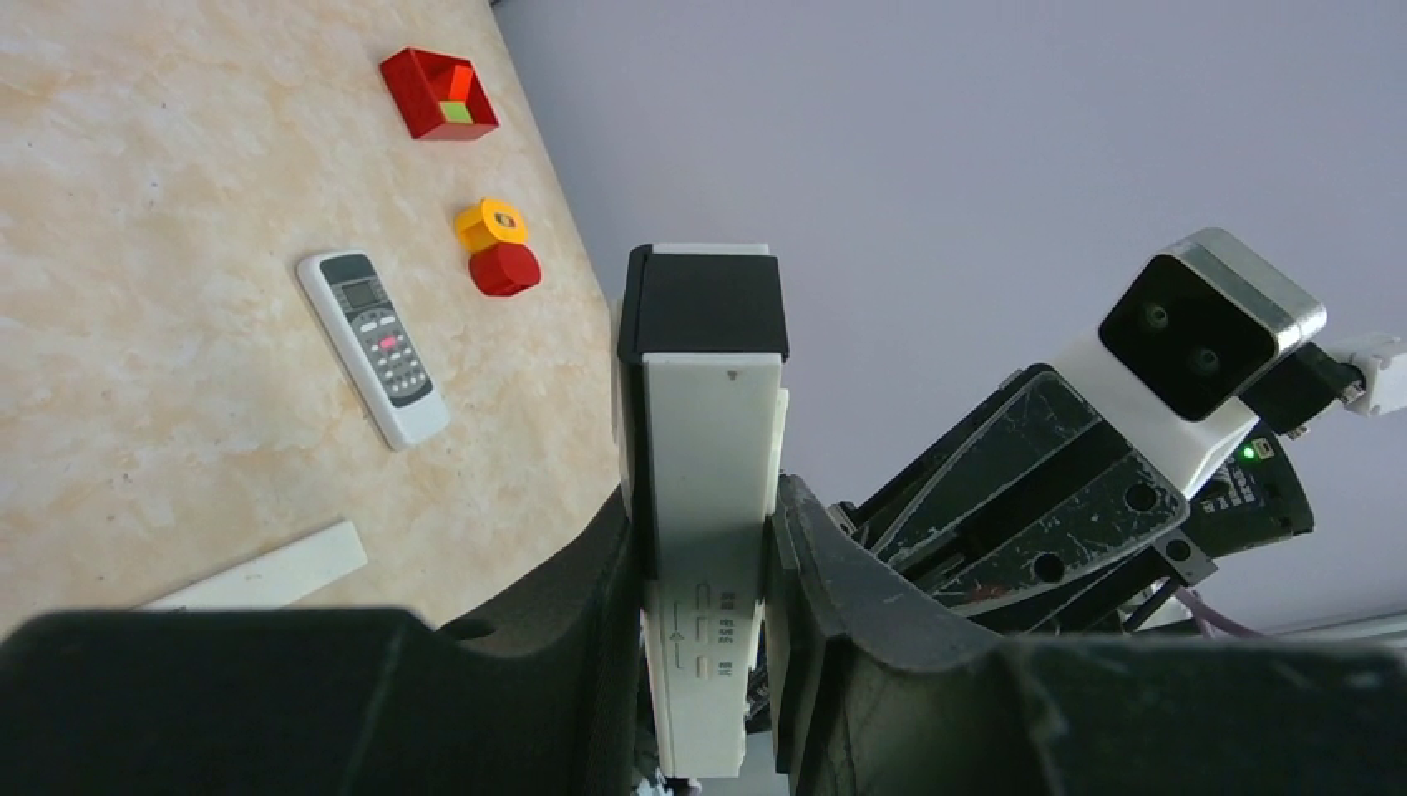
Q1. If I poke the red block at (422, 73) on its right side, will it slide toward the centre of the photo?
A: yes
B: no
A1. B: no

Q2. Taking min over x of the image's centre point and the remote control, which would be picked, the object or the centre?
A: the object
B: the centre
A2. A: the object

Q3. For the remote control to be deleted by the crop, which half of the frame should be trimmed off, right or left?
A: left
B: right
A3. A: left

